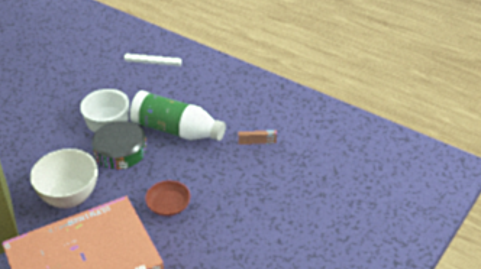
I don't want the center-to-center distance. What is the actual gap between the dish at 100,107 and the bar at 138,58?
Approximately 13 centimetres
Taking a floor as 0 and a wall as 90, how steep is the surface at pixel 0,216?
Approximately 90°
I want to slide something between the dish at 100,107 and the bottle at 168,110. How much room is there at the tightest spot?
Approximately 1 centimetre
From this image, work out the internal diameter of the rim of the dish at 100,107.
Approximately 7 centimetres
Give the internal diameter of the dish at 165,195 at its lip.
Approximately 6 centimetres
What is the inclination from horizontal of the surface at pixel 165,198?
Approximately 1°
